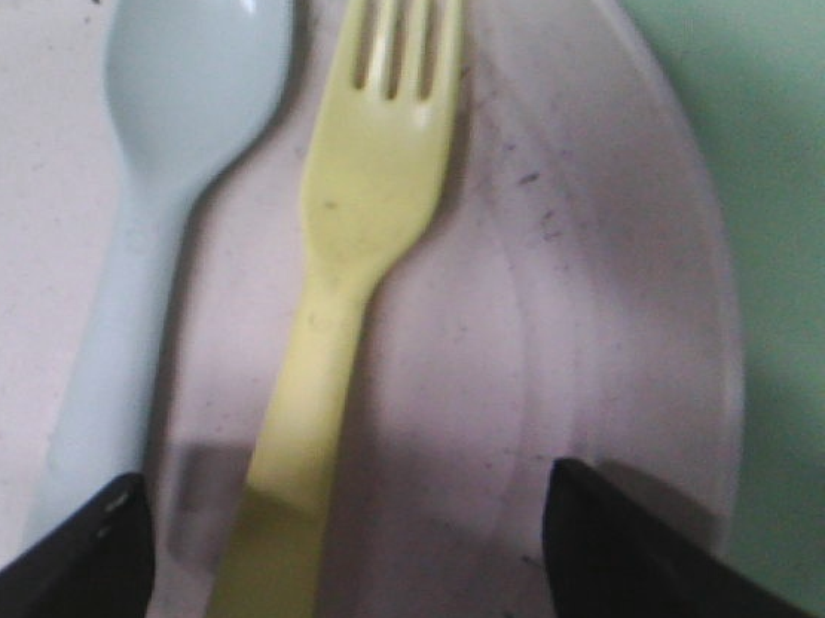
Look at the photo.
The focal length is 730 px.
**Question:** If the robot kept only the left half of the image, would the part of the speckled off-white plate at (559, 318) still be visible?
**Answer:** No.

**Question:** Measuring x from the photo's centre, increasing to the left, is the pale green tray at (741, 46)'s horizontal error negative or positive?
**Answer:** Negative.

